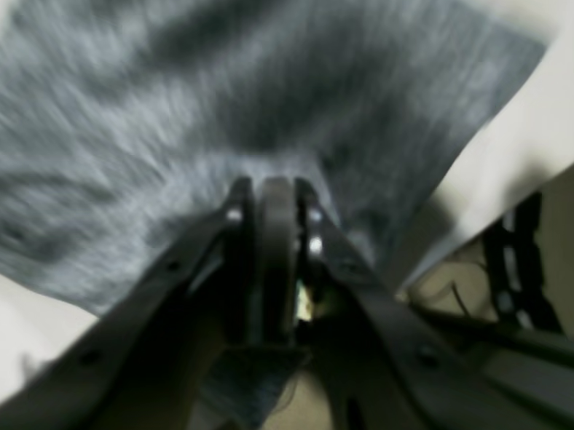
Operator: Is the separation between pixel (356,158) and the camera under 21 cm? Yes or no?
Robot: yes
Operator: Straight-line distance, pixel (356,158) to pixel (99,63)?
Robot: 11.7 cm
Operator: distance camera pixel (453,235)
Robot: Approximately 18.4 cm.
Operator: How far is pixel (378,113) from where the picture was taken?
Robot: 15.9 cm from the camera.
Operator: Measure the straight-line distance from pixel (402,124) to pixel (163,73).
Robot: The distance is about 10.2 cm.
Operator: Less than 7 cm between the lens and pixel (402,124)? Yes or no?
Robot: no
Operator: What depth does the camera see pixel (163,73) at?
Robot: I'd say 17.1 cm.
